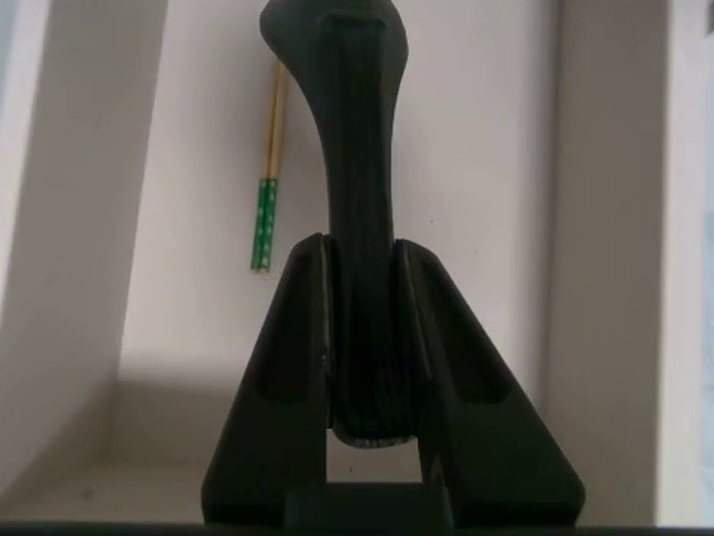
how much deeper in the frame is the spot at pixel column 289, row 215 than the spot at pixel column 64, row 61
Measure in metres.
0.117 m

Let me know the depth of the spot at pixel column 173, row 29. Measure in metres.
0.390 m

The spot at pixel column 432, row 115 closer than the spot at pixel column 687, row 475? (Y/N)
N

